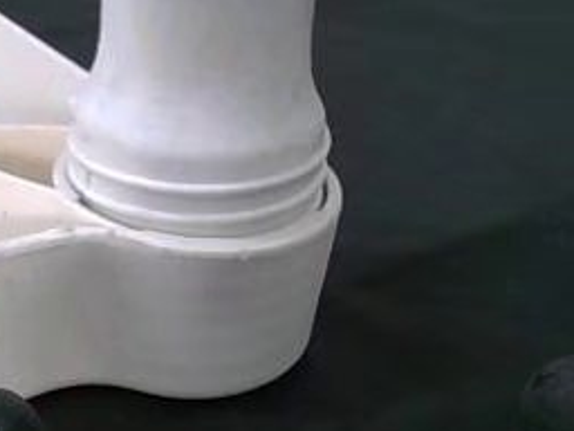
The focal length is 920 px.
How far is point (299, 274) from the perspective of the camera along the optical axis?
172 millimetres

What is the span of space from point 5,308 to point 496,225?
15.3 centimetres

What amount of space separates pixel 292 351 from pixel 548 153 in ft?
0.534

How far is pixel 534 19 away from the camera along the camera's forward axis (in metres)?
0.454

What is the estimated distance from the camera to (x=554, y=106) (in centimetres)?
35.4

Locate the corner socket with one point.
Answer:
(207, 288)

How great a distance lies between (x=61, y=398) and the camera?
0.175 m

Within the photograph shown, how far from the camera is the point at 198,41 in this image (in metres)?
0.151

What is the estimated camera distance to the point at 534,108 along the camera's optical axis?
1.143ft

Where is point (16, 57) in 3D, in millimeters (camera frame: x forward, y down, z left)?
(242, -41, 71)

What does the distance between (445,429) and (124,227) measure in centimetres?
7.6

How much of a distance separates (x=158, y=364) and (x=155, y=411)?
0.010 m

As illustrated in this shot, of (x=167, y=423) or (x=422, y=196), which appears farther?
(x=422, y=196)

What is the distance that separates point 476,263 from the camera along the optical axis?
243 mm

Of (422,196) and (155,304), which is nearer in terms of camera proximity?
(155,304)

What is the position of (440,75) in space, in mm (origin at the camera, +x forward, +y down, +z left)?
(365, -53, -59)

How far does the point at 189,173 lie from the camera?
0.516 ft
